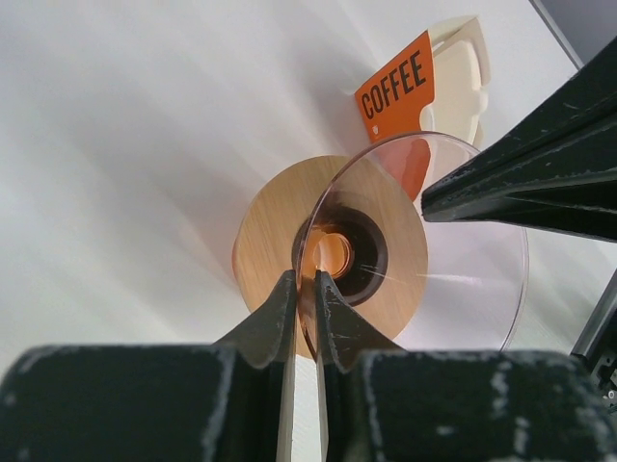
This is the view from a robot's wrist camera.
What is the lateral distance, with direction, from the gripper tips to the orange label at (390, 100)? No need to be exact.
Right 7 centimeters

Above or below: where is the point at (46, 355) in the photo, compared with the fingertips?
Below

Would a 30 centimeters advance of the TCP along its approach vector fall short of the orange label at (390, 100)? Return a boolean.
False

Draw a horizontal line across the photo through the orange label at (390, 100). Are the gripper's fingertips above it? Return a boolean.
False

